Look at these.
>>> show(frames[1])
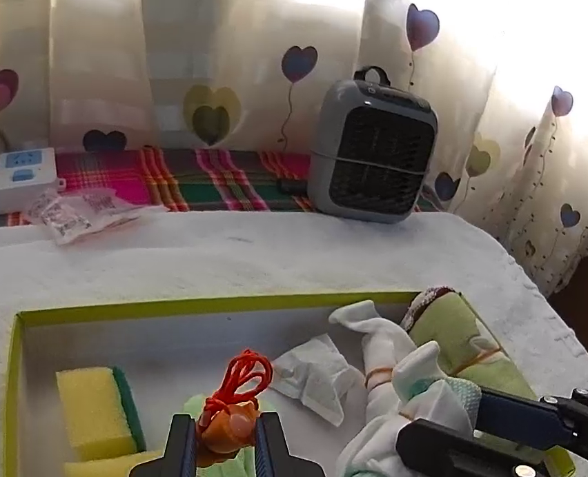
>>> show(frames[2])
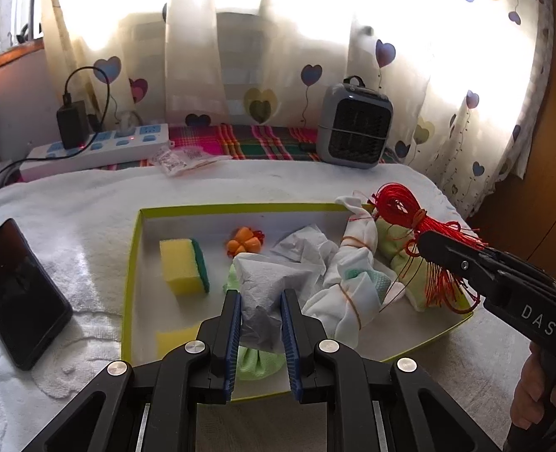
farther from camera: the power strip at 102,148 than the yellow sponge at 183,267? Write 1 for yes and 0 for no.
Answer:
1
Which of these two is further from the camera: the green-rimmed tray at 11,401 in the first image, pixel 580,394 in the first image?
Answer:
pixel 580,394 in the first image
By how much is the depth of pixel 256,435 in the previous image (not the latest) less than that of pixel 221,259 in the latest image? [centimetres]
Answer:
10.3
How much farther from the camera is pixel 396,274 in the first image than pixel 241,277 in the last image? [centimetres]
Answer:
21.3
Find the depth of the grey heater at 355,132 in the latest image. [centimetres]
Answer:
36.1
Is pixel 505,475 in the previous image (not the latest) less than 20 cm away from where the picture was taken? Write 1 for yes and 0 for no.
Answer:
1
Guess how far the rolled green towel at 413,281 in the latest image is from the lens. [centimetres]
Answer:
19.9
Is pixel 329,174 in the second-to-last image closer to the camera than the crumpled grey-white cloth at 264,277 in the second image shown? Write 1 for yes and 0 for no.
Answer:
0
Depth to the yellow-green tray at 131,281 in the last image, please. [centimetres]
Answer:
14.6
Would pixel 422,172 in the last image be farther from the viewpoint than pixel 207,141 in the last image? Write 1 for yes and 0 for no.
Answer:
1
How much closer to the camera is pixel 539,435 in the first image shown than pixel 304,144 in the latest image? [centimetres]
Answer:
29.3
